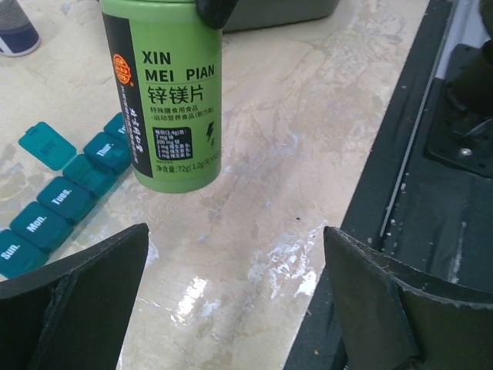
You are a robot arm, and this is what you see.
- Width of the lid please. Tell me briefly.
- The lid: about 0.027 m.
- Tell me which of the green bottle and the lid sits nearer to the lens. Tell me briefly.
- The nearer one is the green bottle.
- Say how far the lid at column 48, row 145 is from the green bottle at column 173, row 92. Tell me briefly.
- Close to 0.203 m.
